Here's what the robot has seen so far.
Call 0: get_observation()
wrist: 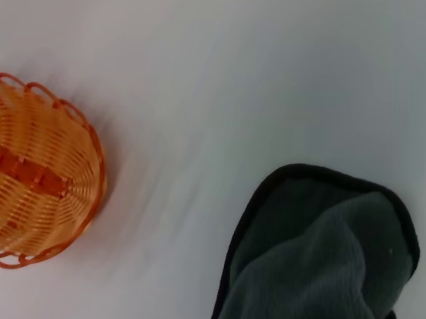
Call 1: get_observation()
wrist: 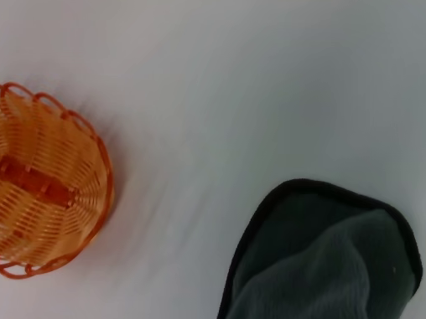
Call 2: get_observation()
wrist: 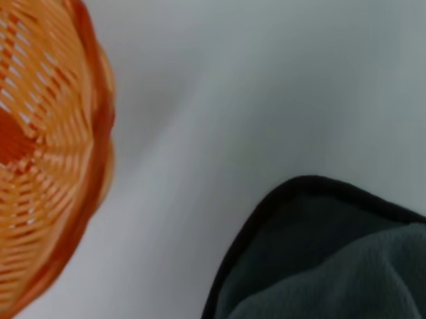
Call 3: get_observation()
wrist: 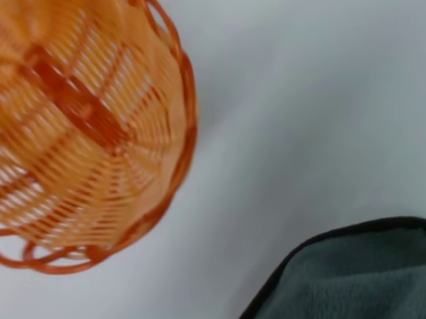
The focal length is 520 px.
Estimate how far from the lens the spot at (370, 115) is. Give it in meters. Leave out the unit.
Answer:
0.341
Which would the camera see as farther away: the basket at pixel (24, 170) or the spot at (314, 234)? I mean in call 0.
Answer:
basket at pixel (24, 170)
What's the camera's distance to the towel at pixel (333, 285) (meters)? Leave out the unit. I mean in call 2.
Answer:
0.224
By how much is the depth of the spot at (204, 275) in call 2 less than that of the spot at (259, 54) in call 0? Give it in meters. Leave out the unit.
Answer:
0.074
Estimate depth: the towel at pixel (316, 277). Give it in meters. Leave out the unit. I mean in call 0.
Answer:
0.269
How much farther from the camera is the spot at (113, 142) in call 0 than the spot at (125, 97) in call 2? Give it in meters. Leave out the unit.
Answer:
0.074
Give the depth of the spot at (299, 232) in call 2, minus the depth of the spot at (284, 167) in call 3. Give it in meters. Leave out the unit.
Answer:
-0.067
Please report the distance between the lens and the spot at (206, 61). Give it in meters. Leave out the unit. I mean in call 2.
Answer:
0.295
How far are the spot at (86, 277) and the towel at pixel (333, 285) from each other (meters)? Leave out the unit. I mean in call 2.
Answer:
0.139
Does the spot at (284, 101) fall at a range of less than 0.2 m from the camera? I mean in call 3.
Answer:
nope
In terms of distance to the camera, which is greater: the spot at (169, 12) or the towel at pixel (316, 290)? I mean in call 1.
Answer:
spot at (169, 12)
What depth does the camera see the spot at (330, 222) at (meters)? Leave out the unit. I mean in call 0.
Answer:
0.292
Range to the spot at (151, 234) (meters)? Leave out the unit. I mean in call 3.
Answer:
0.348
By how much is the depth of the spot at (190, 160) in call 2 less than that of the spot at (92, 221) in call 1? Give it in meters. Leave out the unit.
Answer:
0.077
